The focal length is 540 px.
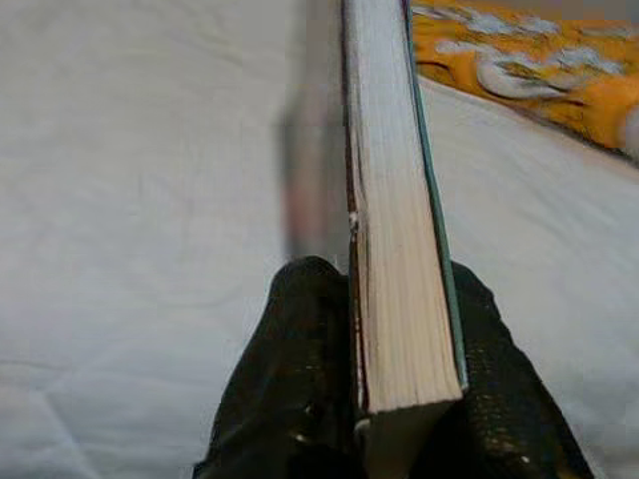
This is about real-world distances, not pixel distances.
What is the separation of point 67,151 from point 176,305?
23.6 cm

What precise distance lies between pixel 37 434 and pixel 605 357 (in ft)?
1.342

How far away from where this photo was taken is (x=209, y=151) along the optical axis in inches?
22.42

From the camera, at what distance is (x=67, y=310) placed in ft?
1.213

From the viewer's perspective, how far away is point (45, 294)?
1.230 feet

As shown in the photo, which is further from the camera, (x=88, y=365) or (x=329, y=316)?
(x=88, y=365)

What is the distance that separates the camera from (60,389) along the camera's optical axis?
341 mm

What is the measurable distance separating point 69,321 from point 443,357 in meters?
0.356

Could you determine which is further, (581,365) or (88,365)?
(581,365)

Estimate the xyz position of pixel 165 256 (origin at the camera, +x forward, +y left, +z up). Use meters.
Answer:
(0.422, 0.119, -0.013)

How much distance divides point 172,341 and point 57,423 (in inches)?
3.23

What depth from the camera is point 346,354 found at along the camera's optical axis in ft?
0.220

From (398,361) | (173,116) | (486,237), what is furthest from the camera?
(173,116)

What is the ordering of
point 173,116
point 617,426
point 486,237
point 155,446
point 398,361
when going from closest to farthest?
point 398,361 → point 155,446 → point 617,426 → point 486,237 → point 173,116

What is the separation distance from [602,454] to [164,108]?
56.1 centimetres

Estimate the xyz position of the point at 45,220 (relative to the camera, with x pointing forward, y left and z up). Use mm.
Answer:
(431, 217, 15)

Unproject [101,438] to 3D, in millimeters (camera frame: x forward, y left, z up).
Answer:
(337, 134, -123)

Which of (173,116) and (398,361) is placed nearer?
(398,361)

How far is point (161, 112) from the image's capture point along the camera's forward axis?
2.075 ft

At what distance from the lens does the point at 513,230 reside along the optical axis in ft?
1.730

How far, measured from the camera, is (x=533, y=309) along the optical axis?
44.6 cm

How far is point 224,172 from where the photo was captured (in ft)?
1.762
